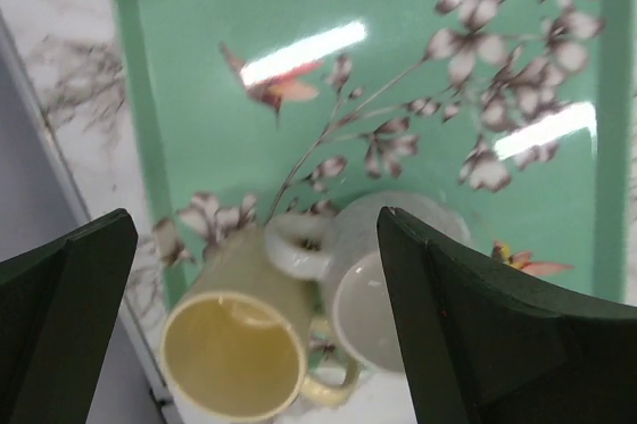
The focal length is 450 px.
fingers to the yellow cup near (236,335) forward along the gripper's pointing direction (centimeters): 2.1
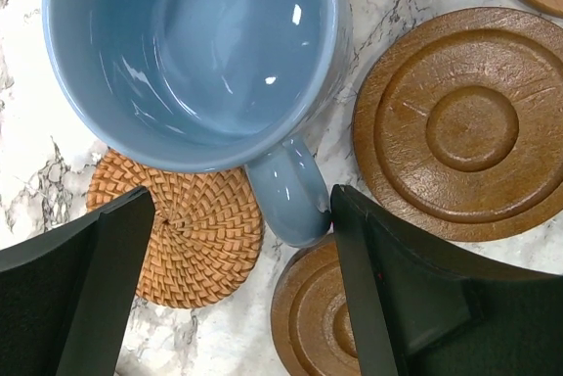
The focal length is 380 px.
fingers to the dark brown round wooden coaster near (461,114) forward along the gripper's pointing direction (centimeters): 4.4
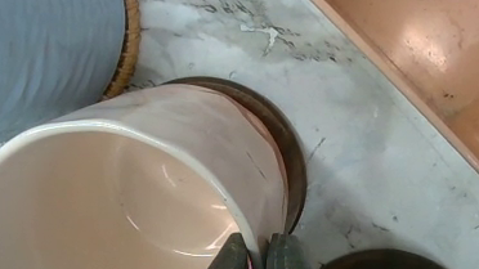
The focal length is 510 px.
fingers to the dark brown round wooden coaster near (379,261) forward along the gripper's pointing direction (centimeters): 3.3
